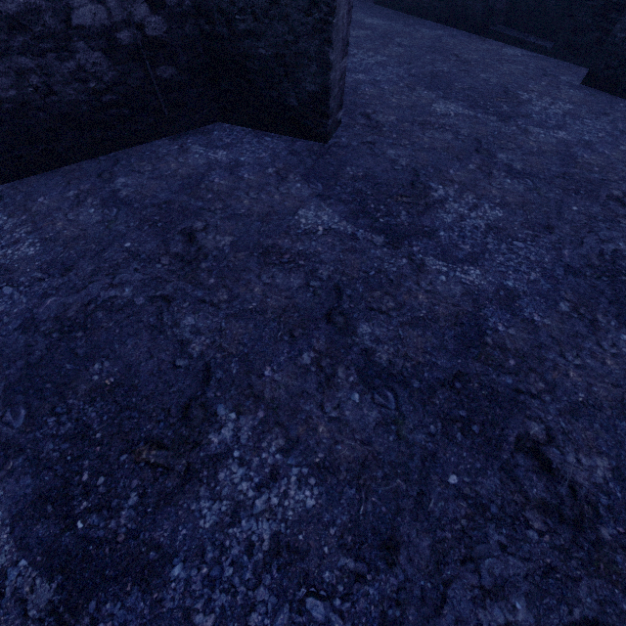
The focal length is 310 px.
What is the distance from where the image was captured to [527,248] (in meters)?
3.06

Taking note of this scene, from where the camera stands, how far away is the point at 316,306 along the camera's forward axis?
263 cm

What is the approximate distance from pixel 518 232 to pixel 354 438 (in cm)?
272

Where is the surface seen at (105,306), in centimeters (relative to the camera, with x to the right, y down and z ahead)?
(-173, -5, 261)

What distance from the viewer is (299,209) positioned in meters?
3.37

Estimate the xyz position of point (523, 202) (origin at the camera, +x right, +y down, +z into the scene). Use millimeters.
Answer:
(2344, -1224, 3480)

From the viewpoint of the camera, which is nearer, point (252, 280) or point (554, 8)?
point (252, 280)

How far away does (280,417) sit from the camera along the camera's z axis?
2.10 metres

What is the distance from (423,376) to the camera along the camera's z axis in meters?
2.29

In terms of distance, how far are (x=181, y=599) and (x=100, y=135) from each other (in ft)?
15.2

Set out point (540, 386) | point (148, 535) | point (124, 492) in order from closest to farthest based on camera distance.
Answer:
point (148, 535), point (124, 492), point (540, 386)

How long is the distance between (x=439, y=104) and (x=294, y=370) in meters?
4.99

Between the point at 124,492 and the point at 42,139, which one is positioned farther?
the point at 42,139

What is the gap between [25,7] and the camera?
2.84 m

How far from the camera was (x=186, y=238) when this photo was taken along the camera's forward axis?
3.10m

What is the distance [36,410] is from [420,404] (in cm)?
261

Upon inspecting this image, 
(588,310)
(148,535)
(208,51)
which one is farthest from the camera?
(208,51)

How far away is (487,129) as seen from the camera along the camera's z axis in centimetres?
445

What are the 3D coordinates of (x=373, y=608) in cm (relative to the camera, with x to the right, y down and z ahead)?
(30, 148, 157)

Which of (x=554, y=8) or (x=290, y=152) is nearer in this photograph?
(x=290, y=152)

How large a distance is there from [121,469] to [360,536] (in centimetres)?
147

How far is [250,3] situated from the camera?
3.29 metres

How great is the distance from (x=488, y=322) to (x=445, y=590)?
1.82m
